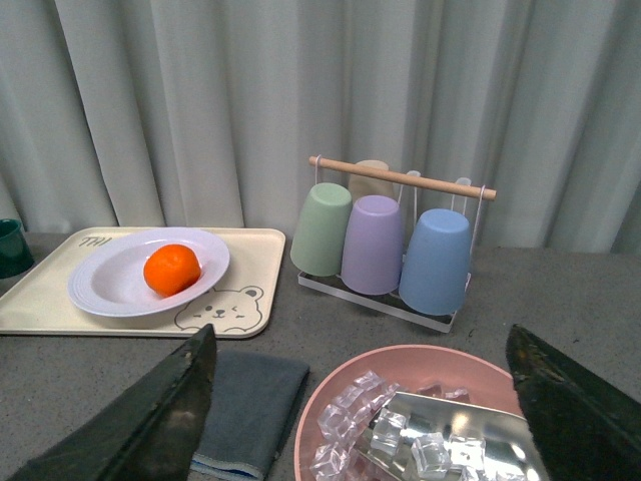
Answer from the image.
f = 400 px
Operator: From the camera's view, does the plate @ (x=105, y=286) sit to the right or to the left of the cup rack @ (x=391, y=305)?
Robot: left
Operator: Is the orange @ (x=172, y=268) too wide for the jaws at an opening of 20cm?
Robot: No
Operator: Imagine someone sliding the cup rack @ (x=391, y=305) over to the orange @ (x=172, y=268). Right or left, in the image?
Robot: left
